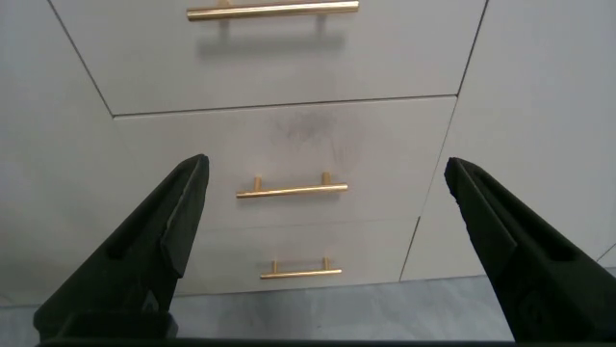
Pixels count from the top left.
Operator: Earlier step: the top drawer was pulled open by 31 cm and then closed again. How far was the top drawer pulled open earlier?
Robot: The top drawer was pulled open by 31 cm.
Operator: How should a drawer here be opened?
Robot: Grip its handle and pull straight out gently.
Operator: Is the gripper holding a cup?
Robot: No, it's holding nothing.
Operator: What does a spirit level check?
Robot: A spirit level checks whether a surface is perfectly horizontal or vertical.
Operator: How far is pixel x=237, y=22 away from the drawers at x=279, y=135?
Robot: 15.1 cm
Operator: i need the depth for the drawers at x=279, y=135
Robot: 42.4 cm
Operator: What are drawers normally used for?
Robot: Drawers are normally used for storing things neatly out of sight.
